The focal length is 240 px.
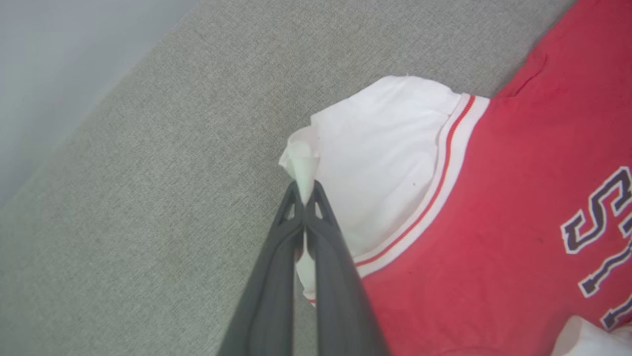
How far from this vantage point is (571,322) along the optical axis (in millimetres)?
141

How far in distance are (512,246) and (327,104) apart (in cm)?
15.4

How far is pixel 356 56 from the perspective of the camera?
0.579 ft

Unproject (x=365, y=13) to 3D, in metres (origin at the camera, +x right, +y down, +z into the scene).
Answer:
(0.037, -0.118, 0.182)

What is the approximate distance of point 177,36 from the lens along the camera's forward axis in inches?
7.67

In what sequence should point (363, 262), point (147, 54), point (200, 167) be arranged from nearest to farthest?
point (363, 262)
point (200, 167)
point (147, 54)

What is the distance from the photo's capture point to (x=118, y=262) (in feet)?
0.54

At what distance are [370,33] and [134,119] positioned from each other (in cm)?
19.3

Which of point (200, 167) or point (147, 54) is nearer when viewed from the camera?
point (200, 167)

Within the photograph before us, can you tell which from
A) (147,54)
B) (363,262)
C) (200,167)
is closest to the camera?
(363,262)

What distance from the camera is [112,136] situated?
0.18 metres

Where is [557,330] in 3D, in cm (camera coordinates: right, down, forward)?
(15.3, 10.3, 14.3)

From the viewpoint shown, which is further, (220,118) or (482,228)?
(220,118)

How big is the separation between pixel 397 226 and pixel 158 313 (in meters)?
0.17

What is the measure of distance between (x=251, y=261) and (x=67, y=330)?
5.85 inches

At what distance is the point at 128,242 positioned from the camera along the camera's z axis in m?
0.17

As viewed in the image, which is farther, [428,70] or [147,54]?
[147,54]

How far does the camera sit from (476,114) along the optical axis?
0.16 meters

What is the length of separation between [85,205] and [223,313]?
0.13 m

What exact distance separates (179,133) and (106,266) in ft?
0.35

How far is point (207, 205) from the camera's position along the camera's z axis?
0.546 feet

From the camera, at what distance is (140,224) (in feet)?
0.55

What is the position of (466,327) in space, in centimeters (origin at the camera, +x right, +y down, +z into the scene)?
(9.3, 9.9, 14.6)
